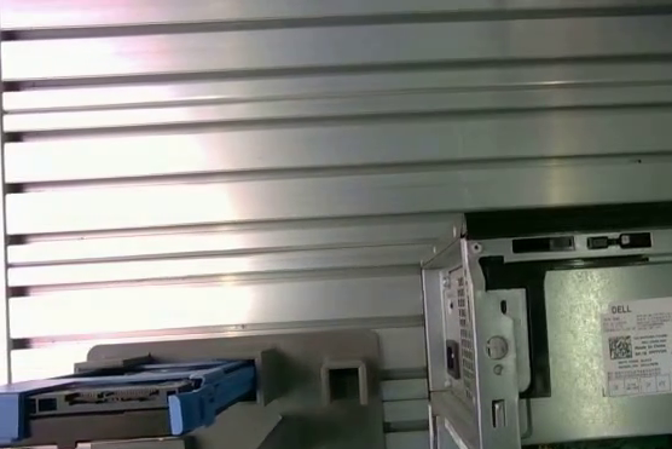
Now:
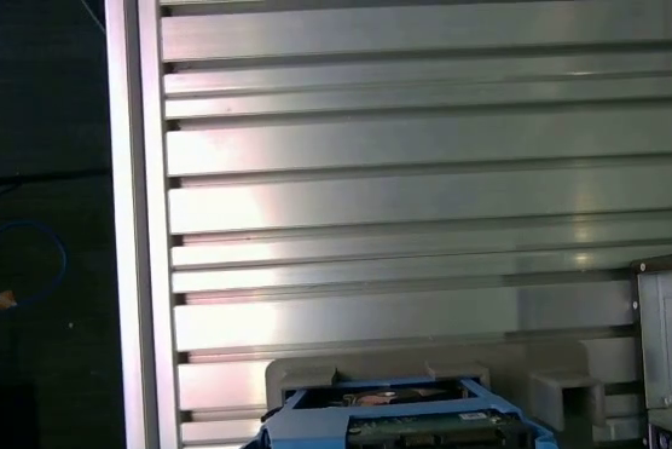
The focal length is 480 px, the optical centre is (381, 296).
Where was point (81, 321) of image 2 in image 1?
hidden
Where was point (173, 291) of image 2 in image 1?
[8, 284]
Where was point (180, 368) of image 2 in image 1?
[13, 353]
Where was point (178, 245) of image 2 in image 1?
[14, 243]
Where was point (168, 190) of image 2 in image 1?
[6, 195]
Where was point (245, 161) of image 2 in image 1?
[76, 170]
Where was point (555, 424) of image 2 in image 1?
[323, 401]
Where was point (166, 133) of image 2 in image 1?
[4, 144]
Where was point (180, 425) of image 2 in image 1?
hidden
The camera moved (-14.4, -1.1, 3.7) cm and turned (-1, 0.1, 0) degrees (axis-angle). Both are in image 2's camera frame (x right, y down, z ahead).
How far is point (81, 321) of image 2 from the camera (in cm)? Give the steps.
In image 1: hidden, so can't triangulate
Depth ~ 113.8 cm
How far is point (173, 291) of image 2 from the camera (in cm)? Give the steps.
In image 1: (8, 284)
Lens distortion: small
Corrected for the turn = (8, 284) rotated by (1, -0.1, 0) degrees = (6, 276)
Shift in x = 6 - 173 = -167 px
Pixels from centre = 6 - 381 = -375 px
Depth = (focal length * move right - pixels from centre * move ahead) / shift = (480 * (-14.4) - (-375) * 3.7) / (-167) = (-6912 - (-1387.5)) / (-167) = -5524.5 / (-167) = 33.1 cm
